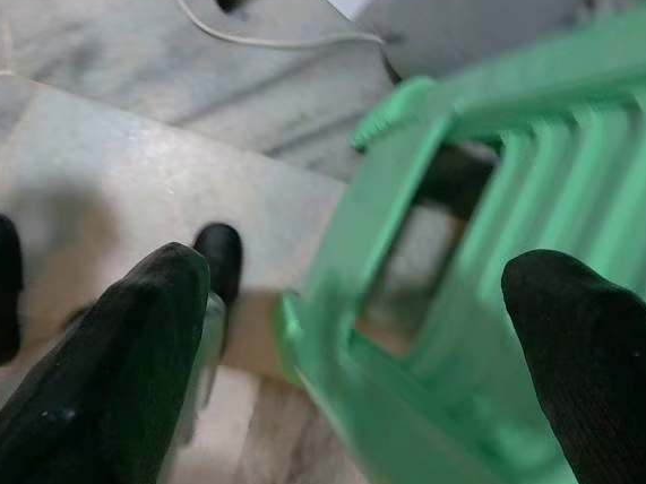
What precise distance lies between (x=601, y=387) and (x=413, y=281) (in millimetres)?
628

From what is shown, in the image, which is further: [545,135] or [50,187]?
[50,187]

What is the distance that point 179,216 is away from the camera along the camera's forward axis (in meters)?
0.621

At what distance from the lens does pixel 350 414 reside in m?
0.329

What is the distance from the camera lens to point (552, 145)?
29.2 cm

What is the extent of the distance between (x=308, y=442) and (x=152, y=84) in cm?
54.5

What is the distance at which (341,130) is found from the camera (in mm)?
648

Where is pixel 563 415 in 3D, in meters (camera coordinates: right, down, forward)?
(0.042, 0.031, 0.081)

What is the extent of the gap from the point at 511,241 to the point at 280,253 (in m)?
0.394

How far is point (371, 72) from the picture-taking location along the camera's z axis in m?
0.648

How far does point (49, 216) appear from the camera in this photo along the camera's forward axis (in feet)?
1.955

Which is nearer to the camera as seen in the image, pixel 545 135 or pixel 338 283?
pixel 545 135

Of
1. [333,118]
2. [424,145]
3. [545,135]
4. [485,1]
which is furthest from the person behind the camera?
[333,118]

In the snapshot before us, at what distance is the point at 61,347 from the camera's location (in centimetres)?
6.5

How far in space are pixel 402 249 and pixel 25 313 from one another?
0.524 m

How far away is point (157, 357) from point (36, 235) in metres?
0.627

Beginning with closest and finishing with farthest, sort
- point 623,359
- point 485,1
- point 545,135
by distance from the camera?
point 623,359
point 545,135
point 485,1

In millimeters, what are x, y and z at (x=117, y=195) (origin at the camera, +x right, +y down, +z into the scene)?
(-276, -63, 608)

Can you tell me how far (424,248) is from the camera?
27.13 inches

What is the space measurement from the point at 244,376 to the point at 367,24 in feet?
1.722

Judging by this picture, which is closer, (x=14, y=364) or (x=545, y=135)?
(x=545, y=135)

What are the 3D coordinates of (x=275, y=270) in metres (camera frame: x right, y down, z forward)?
(-0.066, 0.041, 0.643)

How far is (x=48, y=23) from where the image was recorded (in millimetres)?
584
